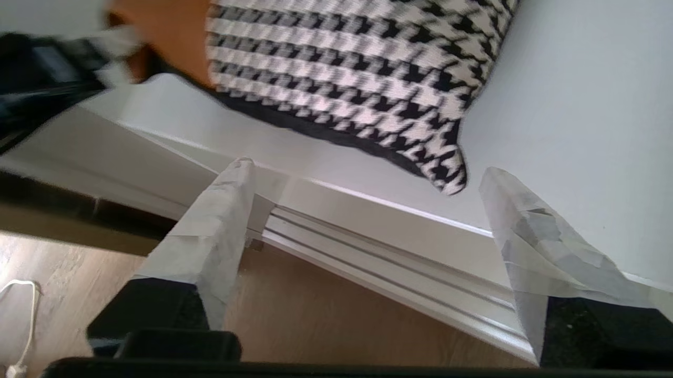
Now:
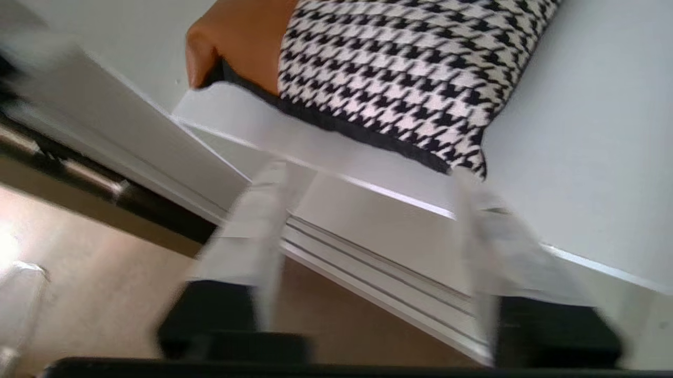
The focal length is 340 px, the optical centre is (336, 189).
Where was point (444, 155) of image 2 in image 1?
[413, 155]
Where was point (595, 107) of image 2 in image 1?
[590, 76]
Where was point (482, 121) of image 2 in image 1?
[457, 112]
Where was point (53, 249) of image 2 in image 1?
[41, 262]
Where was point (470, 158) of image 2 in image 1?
[444, 162]
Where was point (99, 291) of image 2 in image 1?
[94, 300]
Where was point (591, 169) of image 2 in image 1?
[588, 153]
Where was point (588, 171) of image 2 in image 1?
[584, 156]
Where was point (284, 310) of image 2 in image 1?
[280, 303]
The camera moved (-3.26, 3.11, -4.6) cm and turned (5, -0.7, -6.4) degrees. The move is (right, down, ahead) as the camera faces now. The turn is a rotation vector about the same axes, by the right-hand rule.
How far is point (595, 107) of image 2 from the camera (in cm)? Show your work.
In image 1: (590, 76)
Lens distortion: small
Without the rotation = (590, 76) rotated by (-5, 0.7, 6.4) degrees = (600, 136)
Disparity in y = 136 − 107 = 29 px
Pixels from centre = 136 − 189 = -53 px
Depth = (focal length × move down − pixels from centre × move ahead) / disparity = (340 × 3.11 − (-53) × (-4.6)) / 29 = (1057.4 − 243.8) / 29 = 813.6 / 29 = 28.1 cm
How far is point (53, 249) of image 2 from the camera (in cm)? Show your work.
In image 1: (41, 262)
Lens distortion: small
Without the rotation = (41, 262) rotated by (-5, 0.7, 6.4) degrees = (35, 259)
Disparity in x = 35 − 53 = -18 px
Pixels from centre = 35 − 336 = -301 px
Depth = (focal length × move right − pixels from centre × move ahead) / disparity = (340 × (-3.26) − (-301) × (-4.6)) / (-18) = (-1108.4 − 1384.6) / (-18) = -2493 / (-18) = 138.5 cm
